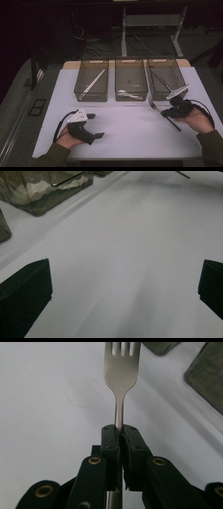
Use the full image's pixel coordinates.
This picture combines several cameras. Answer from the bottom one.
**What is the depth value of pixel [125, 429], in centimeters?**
About 9 cm.

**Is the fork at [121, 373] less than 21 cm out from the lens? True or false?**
True.

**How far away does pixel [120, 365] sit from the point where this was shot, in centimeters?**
Depth: 9 cm.

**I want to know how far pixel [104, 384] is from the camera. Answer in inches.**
I'd estimate 7 in.

